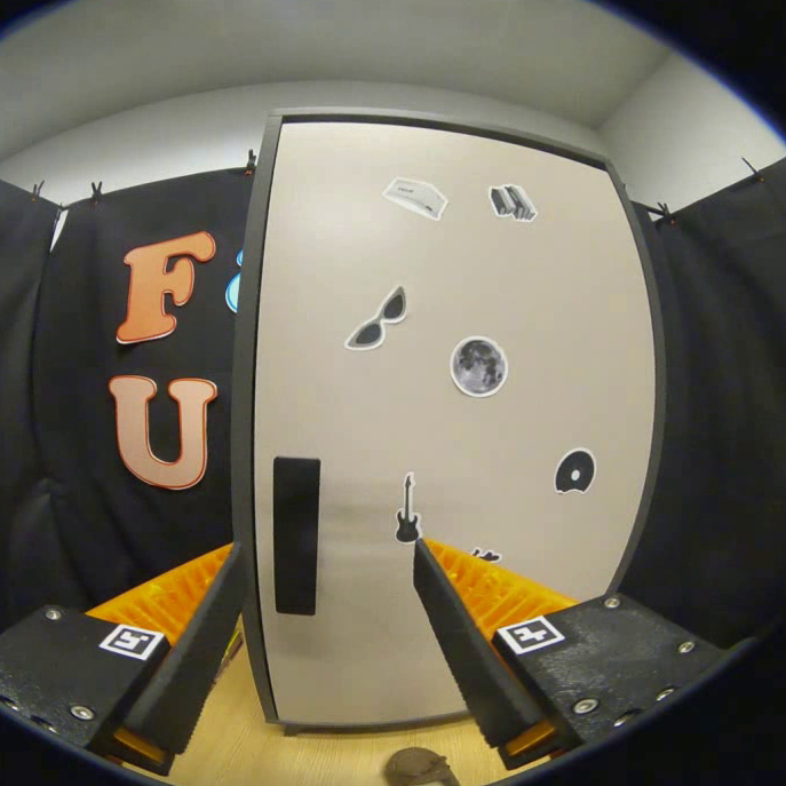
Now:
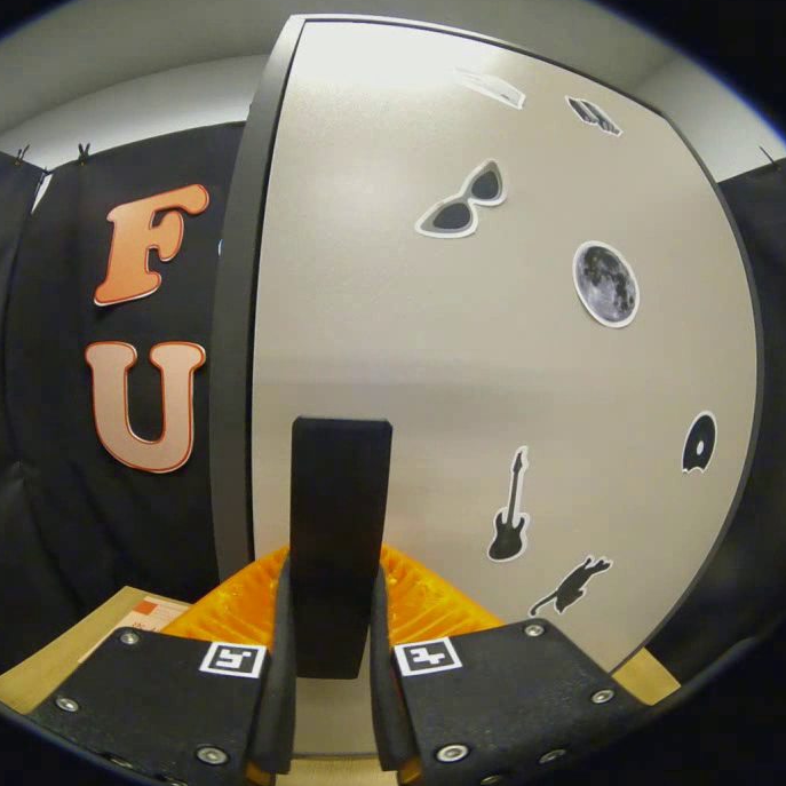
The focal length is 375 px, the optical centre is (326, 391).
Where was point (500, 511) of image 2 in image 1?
[399, 510]
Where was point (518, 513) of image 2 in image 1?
[412, 512]
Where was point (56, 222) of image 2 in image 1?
[75, 259]
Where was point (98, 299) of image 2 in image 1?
[120, 337]
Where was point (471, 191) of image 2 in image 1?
[383, 313]
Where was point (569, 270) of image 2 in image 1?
[447, 362]
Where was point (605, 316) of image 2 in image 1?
[474, 390]
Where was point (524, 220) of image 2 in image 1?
[418, 330]
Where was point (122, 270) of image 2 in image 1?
[141, 312]
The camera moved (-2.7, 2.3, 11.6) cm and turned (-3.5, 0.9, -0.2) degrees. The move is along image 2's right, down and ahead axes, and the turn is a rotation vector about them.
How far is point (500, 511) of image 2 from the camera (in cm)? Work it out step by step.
Match in image 1: (399, 510)
Lens distortion: too large to triangulate
Depth ≈ 13.9 cm
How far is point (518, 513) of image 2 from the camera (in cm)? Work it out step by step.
Match in image 1: (412, 512)
Lens distortion: too large to triangulate
Depth ≈ 13.9 cm
